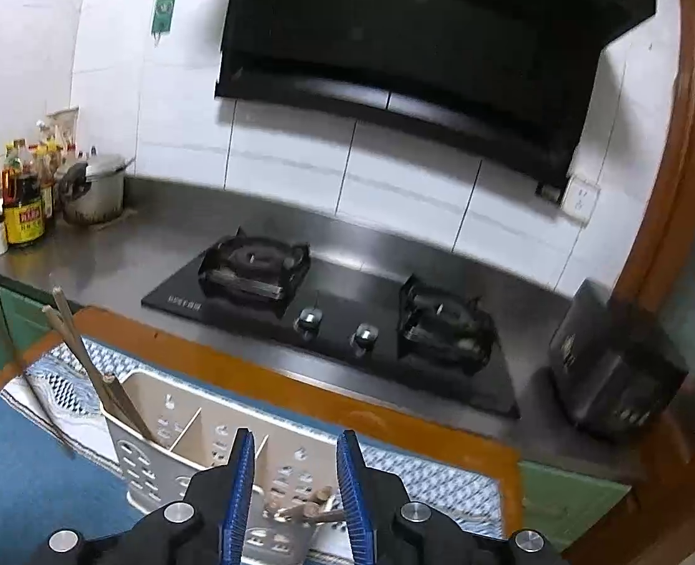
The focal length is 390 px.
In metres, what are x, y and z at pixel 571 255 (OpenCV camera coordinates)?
(0.632, -0.099, 0.953)

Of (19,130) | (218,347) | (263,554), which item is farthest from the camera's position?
(19,130)

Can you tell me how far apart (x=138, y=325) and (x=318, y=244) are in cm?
56.9

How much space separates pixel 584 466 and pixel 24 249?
4.524 ft

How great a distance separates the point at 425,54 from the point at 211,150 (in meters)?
0.63

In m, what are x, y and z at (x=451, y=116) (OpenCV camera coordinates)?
(0.256, -0.398, 0.834)

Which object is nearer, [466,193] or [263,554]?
[263,554]

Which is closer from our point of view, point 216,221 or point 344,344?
point 344,344

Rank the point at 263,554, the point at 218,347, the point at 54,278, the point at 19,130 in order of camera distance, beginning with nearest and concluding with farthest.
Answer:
the point at 263,554 → the point at 218,347 → the point at 54,278 → the point at 19,130

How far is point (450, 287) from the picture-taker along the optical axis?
1030 mm

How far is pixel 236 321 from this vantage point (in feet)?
2.23

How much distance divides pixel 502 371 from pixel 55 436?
31.33 inches

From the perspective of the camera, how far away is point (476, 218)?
0.97 meters

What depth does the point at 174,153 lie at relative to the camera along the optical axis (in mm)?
1019

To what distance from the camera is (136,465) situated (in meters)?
0.26

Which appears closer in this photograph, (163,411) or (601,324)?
(163,411)

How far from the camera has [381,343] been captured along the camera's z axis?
738mm

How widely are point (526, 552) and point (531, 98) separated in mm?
935

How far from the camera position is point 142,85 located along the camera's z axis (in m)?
0.94

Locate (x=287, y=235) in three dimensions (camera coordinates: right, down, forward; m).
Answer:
(-0.161, -0.130, 1.048)

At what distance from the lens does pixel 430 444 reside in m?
0.50

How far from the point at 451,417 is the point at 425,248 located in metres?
0.52

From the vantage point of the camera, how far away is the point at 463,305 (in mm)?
859
